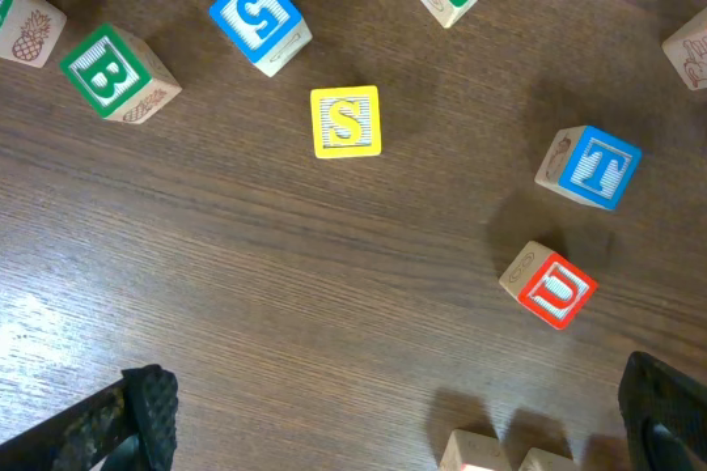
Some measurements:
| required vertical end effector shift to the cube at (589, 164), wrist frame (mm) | 16 up |
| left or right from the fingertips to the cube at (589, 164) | right |
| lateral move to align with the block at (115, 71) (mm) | 118 to the left |
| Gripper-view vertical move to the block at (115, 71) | up |
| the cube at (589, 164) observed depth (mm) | 195 |
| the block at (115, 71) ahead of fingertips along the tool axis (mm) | 127 |
